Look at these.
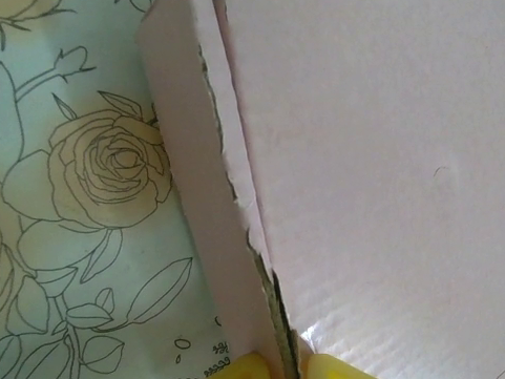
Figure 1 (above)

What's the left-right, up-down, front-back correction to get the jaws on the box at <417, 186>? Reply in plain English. The fingertips need to go 1.3 inches right, 1.4 inches up and 1.3 inches forward.
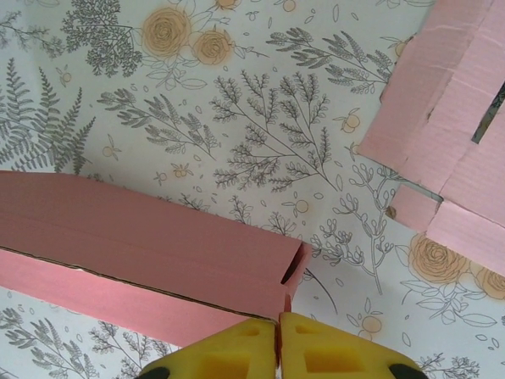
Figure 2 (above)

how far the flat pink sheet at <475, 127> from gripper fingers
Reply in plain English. I estimate 7.5 inches.
